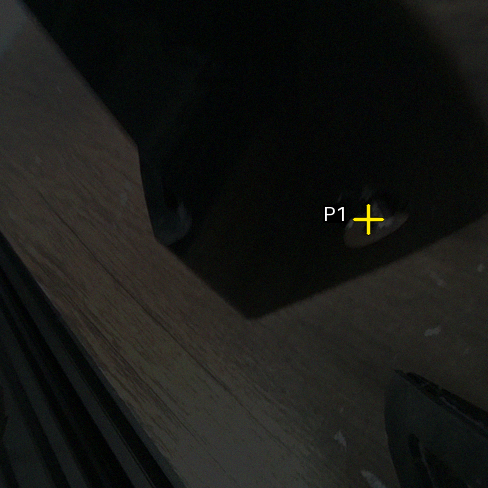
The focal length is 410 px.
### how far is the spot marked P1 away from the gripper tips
Approximately 7.3 cm.

